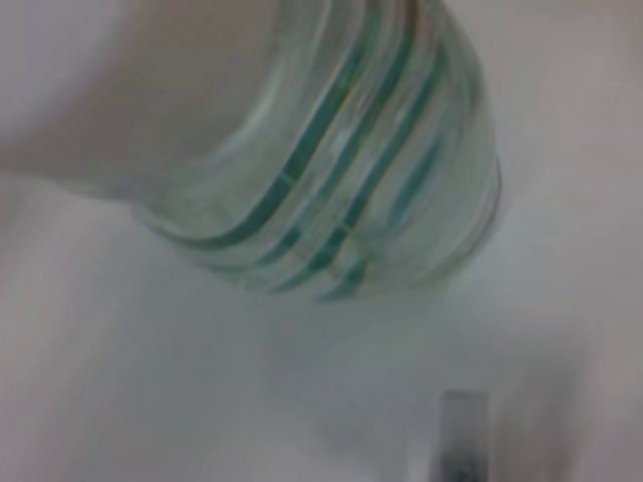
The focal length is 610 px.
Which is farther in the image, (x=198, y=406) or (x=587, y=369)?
(x=198, y=406)

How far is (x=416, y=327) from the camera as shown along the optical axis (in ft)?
0.674

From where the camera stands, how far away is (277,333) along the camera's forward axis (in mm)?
220

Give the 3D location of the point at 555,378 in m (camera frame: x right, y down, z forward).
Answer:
(0.071, 0.043, 0.192)

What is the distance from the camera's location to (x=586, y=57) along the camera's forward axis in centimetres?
19.4

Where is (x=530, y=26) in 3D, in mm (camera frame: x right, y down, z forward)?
(66, -70, 199)

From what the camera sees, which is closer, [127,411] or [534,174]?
[534,174]

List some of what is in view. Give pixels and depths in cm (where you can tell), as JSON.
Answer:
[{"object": "grey art knife", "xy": [462, 437], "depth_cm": 20.0}, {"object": "bottle", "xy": [342, 171]}]

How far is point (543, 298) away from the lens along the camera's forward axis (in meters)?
0.194

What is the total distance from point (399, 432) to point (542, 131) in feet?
0.360

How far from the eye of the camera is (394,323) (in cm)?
20.8

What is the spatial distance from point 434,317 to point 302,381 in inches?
2.06

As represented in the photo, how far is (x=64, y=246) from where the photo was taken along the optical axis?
24.9cm

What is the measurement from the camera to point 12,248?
25.7 centimetres

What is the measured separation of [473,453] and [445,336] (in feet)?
0.124

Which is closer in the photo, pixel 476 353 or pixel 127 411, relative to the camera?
pixel 476 353

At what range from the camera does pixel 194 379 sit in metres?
0.229

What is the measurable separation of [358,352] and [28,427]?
0.471ft
